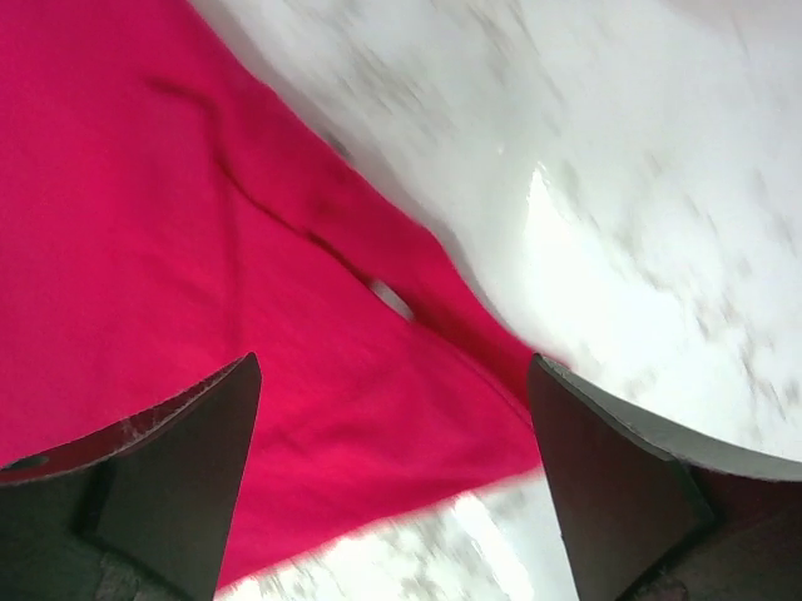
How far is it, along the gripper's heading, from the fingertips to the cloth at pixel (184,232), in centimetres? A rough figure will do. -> 8 centimetres
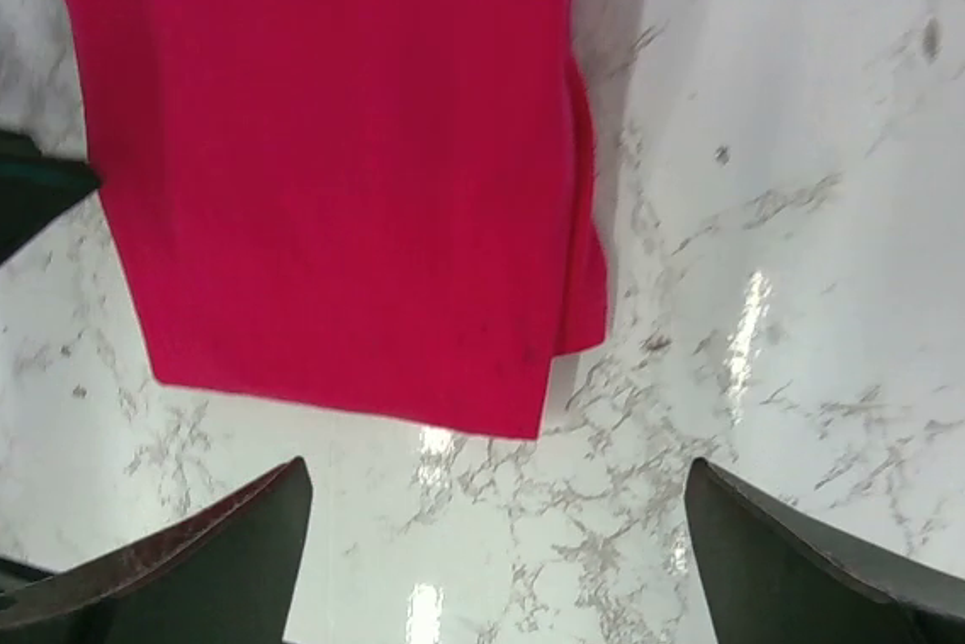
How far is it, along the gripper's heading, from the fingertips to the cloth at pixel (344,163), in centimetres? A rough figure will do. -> 18 centimetres
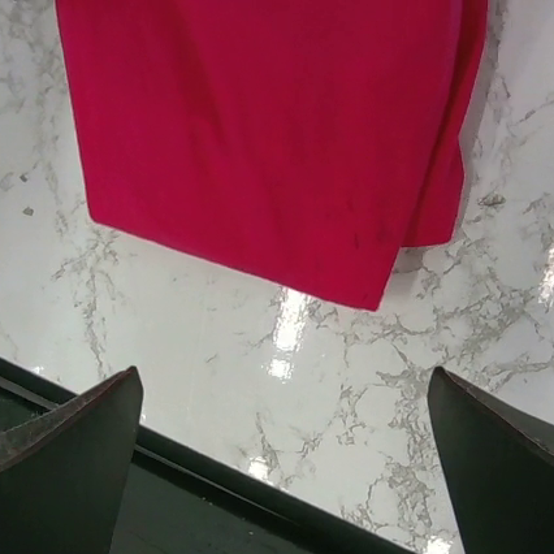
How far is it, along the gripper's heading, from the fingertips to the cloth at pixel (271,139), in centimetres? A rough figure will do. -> 18 centimetres
